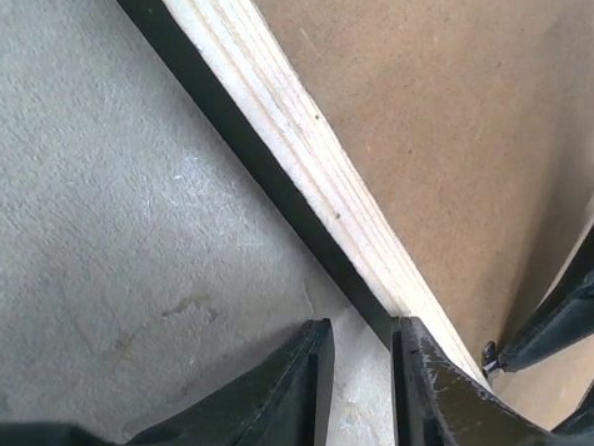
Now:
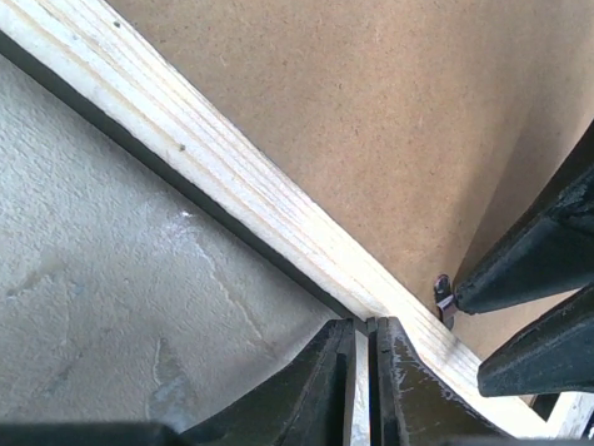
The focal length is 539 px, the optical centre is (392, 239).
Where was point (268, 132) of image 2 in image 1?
[381, 204]
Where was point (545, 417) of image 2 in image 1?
out of view
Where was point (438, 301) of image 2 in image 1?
[485, 363]
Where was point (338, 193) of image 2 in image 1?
[422, 261]
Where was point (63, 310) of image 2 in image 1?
[198, 333]
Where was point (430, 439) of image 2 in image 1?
on the gripper
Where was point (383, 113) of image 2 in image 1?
[466, 197]
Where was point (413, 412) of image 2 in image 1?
on the gripper
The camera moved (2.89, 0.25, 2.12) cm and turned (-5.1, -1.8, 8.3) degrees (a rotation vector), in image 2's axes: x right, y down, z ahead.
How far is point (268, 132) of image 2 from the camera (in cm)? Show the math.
Same point in image 1: (381, 204)
Lens distortion: small
Without the rotation = (381, 204) rotated by (5.1, 1.8, -8.3) degrees = (389, 156)
Parallax in x = 389 - 268 = 121 px
Pixels from centre = 389 - 392 = -3 px
Depth = (focal length × move right - pixels from centre × move ahead) / parallax = (539 × 2.89 - (-3) × 2.12) / 121 = (1557.71 - (-6.36)) / 121 = 1564.07 / 121 = 12.9 cm
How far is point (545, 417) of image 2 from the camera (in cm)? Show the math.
Same point in image 1: out of view, so can't triangulate
Depth ≈ 23.2 cm
